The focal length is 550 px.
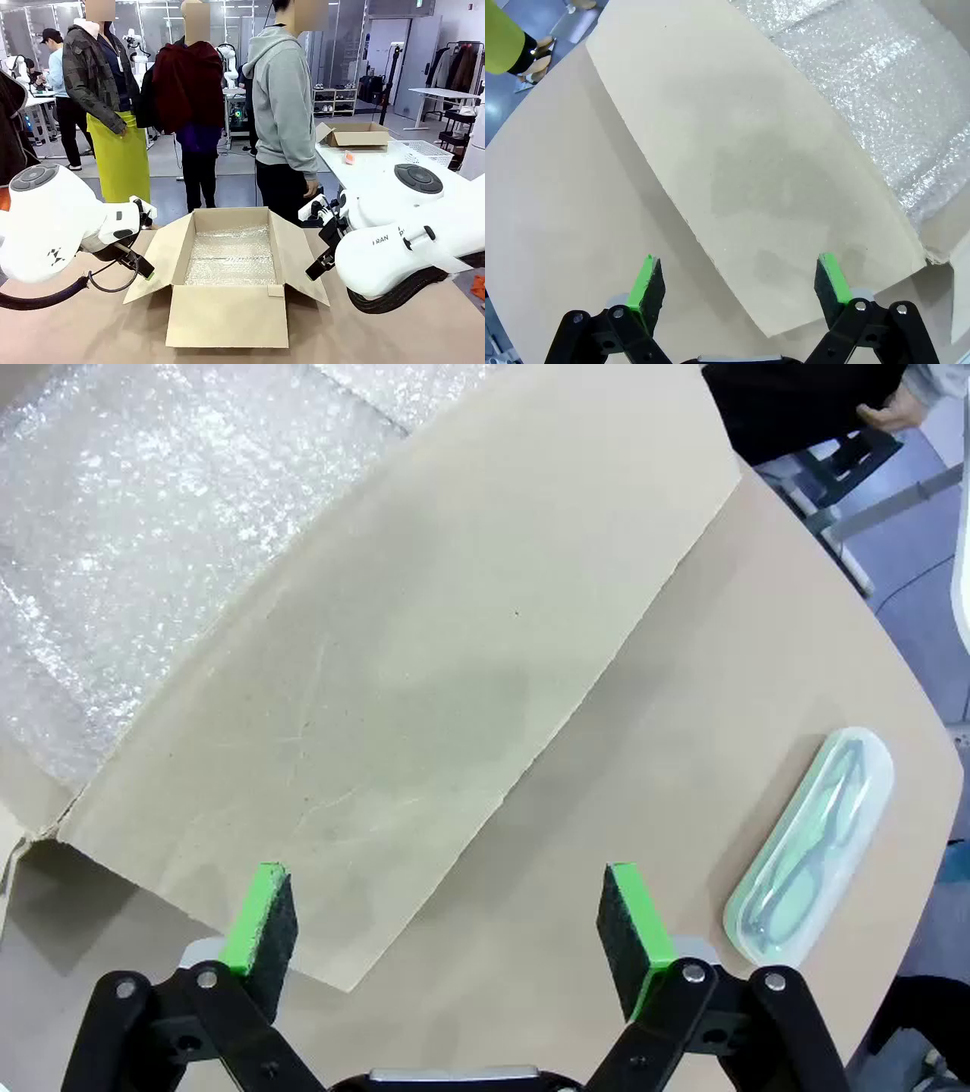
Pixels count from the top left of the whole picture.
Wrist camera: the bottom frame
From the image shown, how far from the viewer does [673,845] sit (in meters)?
0.269

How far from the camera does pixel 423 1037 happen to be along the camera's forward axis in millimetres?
230

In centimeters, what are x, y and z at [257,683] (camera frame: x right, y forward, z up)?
(-6.4, 14.5, 1.6)

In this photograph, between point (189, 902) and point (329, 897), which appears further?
point (329, 897)

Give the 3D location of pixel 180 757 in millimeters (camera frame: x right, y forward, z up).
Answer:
(-85, 136, -5)

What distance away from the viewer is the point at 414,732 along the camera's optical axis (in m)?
0.184

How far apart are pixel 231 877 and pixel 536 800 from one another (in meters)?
0.143

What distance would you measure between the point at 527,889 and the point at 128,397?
34.1 centimetres

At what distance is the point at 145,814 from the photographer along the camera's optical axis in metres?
0.133

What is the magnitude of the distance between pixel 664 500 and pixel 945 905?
1.998 metres

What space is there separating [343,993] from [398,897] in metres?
0.067

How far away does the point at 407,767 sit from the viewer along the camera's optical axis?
0.187m

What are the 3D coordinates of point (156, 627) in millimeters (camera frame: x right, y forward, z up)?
(-149, 214, 51)

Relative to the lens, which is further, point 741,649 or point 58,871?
point 741,649

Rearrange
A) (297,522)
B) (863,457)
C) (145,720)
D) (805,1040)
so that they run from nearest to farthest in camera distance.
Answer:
(805,1040), (145,720), (297,522), (863,457)

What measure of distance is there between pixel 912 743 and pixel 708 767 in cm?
22.0

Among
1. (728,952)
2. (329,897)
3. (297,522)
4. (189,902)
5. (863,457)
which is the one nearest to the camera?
(189,902)

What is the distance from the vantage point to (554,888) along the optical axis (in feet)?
0.827

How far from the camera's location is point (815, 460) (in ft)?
4.497

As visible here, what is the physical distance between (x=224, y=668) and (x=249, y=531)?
0.126 meters

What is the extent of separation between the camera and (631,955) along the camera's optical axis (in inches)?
4.30

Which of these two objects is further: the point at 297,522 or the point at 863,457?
the point at 863,457

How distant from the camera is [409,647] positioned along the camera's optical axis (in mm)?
174
